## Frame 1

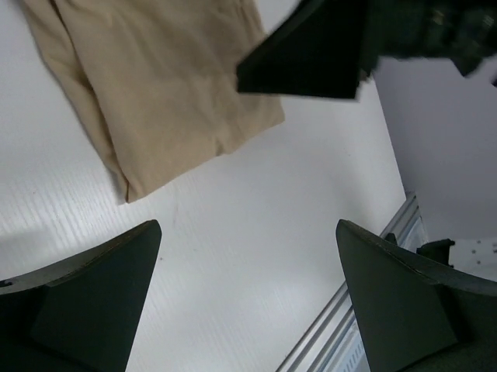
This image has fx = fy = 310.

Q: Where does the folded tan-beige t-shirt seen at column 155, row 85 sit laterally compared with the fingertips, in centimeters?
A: left by 8.6
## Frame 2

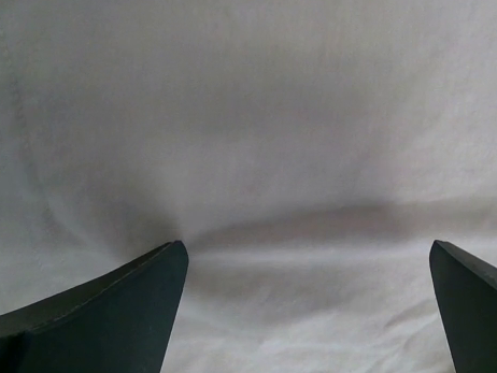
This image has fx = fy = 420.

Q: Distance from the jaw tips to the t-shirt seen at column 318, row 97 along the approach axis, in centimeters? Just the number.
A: 3.4
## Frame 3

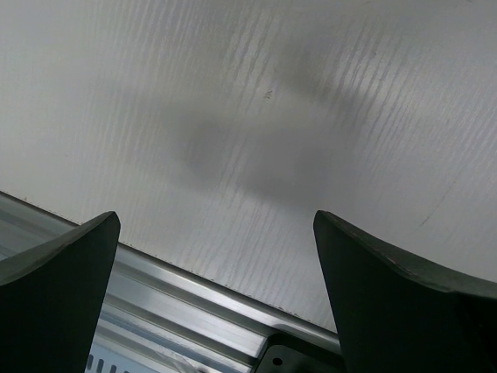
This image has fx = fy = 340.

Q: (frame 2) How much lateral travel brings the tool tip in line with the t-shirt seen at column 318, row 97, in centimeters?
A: right by 0.4
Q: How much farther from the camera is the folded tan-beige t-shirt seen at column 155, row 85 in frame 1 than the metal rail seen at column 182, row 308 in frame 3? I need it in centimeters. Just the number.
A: 4.7
